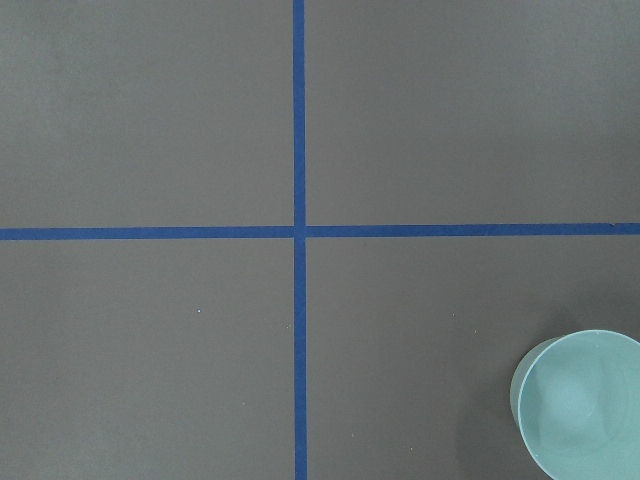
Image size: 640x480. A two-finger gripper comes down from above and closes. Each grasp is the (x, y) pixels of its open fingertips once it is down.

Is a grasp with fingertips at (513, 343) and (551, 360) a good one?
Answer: Yes

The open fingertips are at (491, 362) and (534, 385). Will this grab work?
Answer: Yes

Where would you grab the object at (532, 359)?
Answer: [[497, 362], [530, 377]]

